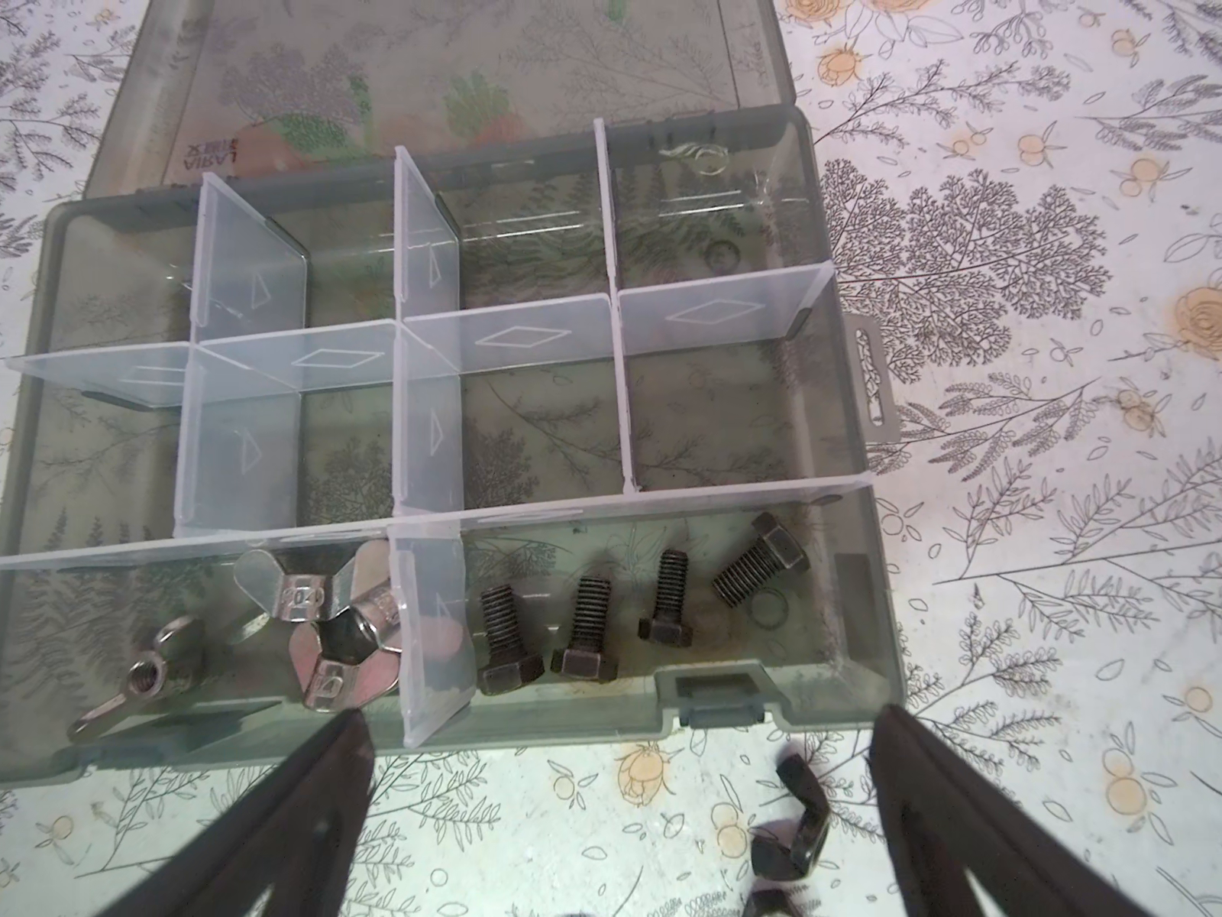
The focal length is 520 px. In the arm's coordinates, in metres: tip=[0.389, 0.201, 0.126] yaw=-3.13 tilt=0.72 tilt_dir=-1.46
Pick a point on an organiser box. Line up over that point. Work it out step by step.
Organiser box: pixel (579, 723)
Going straight down, the gripper lands at: (640, 660)
Error right in the image: about -0.018 m
Error up in the image: about -0.012 m
Image right, in the arm's axes = (cos(yaw), sin(yaw)) = (cos(-3.13), sin(-3.13)) = (-1.000, -0.012)
Image up, in the arm's axes = (-sin(yaw), cos(yaw)) = (0.012, -1.000)
Move = error right * image right + error up * image up = -0.018 * (-1.000, -0.012) + (-0.012) * (0.012, -1.000) = (0.018, 0.012) m
Goal = tip + move = (0.389, 0.201) + (0.018, 0.012) = (0.407, 0.213) m
Length of the move = sqrt(0.018^2 + 0.012^2) = 0.022 m
Lined up before moving (within 0.02 m)? 0.022 >= 0.02, so no
